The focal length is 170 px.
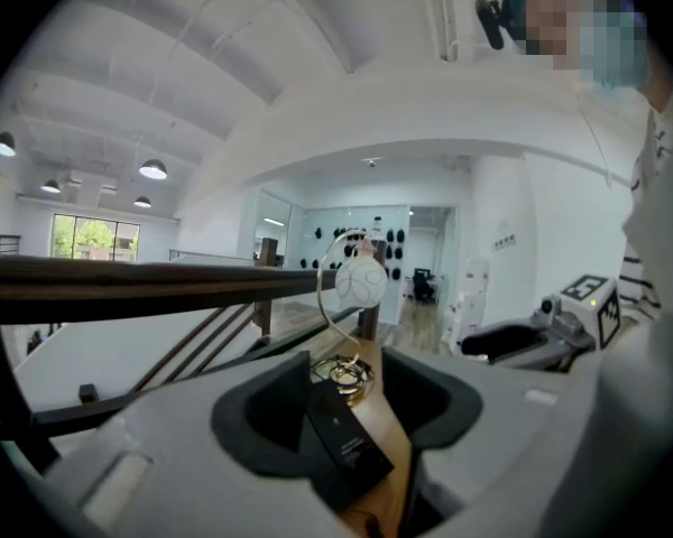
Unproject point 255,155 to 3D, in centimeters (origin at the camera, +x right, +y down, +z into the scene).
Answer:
(-129.6, -180.0, 224.2)

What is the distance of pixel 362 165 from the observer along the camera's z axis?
3485 mm

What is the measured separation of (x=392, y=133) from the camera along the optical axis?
4.151ft

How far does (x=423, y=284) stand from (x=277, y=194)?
17.414ft

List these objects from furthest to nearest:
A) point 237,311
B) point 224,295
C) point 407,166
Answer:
point 407,166
point 237,311
point 224,295

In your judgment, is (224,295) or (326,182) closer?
(224,295)

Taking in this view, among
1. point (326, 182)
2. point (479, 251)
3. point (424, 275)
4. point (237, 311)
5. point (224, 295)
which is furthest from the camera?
point (424, 275)

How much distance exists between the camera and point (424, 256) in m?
5.420

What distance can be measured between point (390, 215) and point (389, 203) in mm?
263

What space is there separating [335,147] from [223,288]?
5.976ft

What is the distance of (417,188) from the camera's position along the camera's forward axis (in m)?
3.002

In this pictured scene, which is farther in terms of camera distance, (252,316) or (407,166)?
(407,166)

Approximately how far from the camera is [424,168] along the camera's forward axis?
2916 mm

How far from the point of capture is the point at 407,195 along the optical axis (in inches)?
121.89

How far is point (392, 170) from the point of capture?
3214 millimetres

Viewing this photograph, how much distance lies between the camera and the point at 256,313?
2.005 meters

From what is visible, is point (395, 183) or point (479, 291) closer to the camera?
point (479, 291)

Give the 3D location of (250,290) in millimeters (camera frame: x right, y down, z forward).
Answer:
(-180, 46, 334)

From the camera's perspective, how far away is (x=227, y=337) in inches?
63.16

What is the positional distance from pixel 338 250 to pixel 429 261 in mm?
3519

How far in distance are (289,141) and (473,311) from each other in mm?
3301

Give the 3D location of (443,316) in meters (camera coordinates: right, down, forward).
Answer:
(2.180, 0.982, 3.044)

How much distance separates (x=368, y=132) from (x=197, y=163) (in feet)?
15.915
